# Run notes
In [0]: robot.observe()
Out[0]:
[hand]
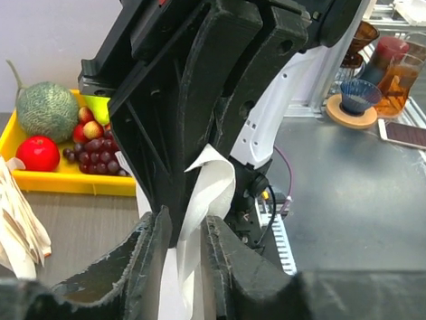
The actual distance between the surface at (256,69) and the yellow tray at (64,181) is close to 20.9 inches.
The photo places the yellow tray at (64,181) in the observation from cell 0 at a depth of 23.8 inches.
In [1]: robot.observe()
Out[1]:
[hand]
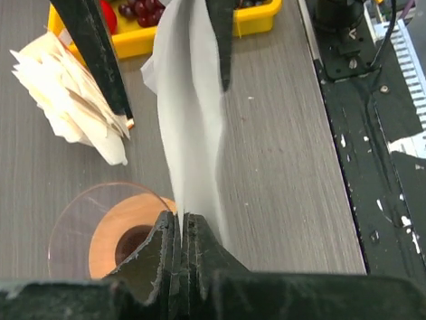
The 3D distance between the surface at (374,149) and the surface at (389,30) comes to 5.9 inches.
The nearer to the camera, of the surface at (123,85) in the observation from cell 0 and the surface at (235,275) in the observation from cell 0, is the surface at (235,275) in the observation from cell 0.
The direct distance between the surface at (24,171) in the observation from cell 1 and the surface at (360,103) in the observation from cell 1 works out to 20.8 inches.
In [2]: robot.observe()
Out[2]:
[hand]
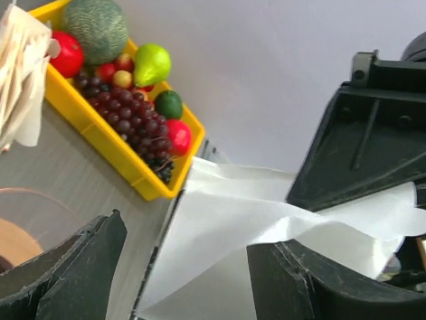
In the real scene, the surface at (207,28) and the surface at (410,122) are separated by 23.8 inches, point to point.
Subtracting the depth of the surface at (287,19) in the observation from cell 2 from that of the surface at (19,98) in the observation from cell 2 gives -11.6 inches.
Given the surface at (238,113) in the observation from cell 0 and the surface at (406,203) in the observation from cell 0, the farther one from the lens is the surface at (406,203) in the observation from cell 0.
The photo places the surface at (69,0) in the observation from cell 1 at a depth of 3.4 inches.
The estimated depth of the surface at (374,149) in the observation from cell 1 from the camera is 18.7 inches.
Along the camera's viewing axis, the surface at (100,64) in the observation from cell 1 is 3.8 inches out.
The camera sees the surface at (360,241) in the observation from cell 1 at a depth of 17.5 inches.
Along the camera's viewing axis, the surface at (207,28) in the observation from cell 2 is 28.9 inches out.
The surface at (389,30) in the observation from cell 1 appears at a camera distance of 18.4 inches.
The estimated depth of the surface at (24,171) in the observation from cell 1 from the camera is 22.5 inches.
